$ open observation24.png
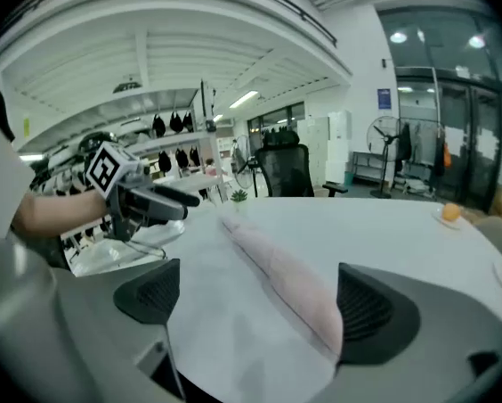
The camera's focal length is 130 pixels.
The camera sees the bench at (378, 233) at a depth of twenty-nine centimetres.
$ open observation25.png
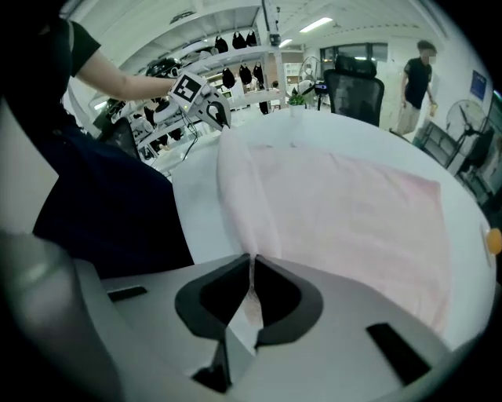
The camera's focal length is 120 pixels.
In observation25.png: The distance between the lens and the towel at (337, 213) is fourteen centimetres.
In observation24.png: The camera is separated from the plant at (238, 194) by fifty-five centimetres.
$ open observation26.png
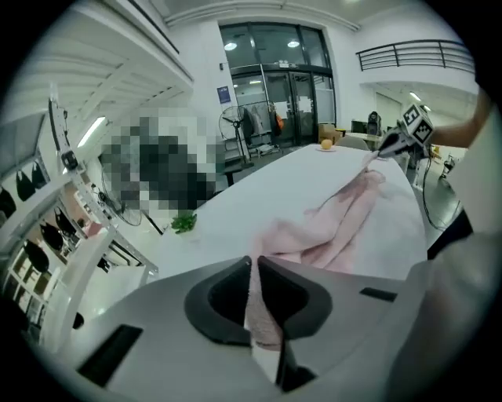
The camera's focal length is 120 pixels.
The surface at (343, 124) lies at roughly two hundred ninety-eight centimetres from the camera.
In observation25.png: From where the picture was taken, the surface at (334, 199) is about fifteen centimetres away.
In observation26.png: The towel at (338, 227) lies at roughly twenty-one centimetres from the camera.
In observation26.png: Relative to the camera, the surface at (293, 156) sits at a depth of sixty-seven centimetres.
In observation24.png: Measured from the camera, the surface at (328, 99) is two hundred fifty centimetres away.
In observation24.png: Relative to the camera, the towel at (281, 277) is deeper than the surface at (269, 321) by five centimetres.
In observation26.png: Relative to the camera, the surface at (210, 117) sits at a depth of two hundred sixty-four centimetres.
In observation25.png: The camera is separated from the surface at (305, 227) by fourteen centimetres.
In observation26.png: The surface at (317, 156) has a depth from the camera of sixty centimetres.
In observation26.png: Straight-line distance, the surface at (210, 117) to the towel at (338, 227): three hundred fifty centimetres.
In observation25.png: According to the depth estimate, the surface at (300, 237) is thirteen centimetres from the camera.
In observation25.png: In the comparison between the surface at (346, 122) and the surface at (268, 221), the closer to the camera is the surface at (268, 221).
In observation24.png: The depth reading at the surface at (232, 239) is forty centimetres.
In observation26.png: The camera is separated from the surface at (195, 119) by two hundred forty-nine centimetres.
